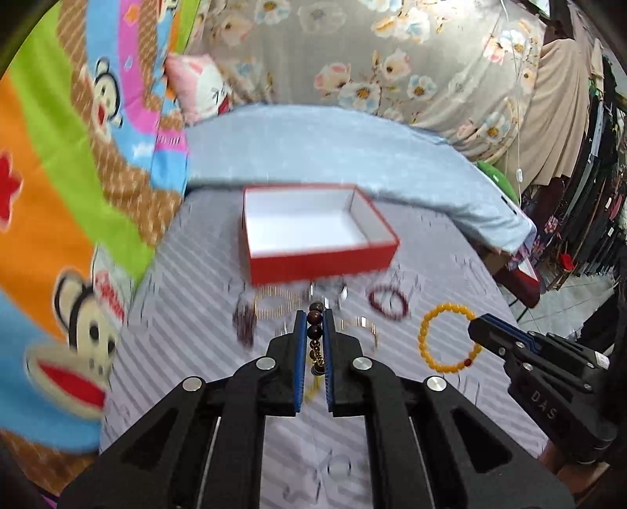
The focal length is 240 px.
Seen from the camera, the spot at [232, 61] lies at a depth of 84.6cm.
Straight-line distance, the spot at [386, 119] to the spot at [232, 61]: 87.1cm.
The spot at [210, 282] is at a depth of 33.2cm.
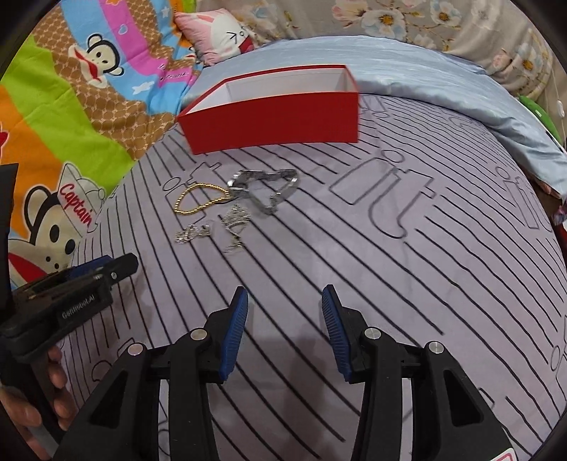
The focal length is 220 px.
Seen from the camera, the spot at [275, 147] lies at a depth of 25.0cm.
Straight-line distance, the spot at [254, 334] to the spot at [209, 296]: 4.7cm.
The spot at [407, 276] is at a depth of 13.7cm.
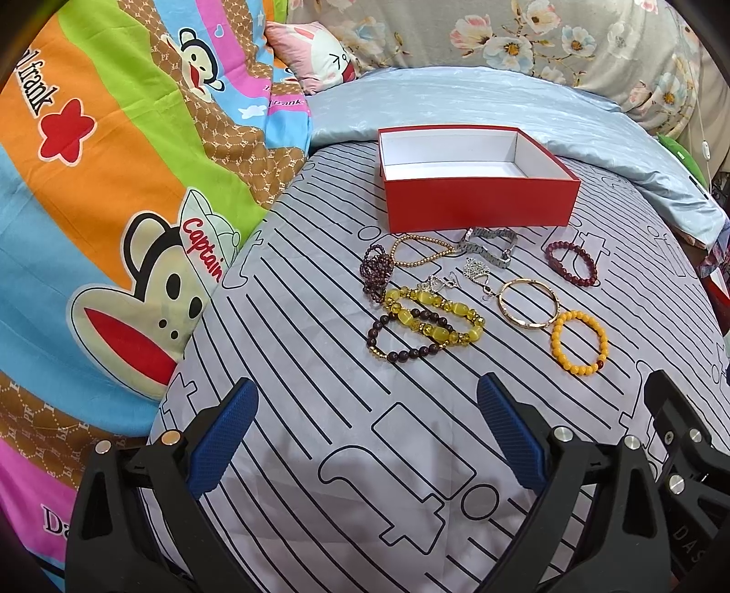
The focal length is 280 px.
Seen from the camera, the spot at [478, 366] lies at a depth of 19.6cm.
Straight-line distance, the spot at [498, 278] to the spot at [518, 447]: 20.2cm.
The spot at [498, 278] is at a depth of 24.6cm.
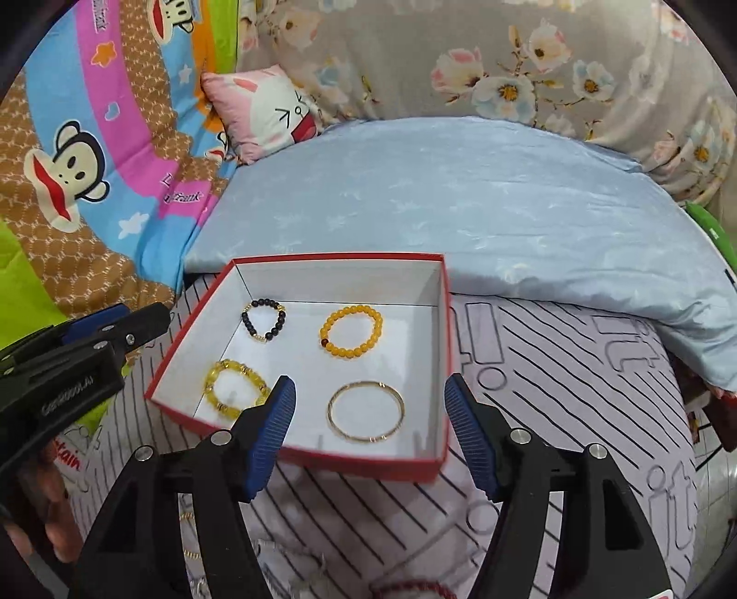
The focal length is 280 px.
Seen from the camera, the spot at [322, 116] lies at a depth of 87.5cm.
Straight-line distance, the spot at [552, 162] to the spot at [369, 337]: 68.3cm.
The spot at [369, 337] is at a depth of 27.5cm.
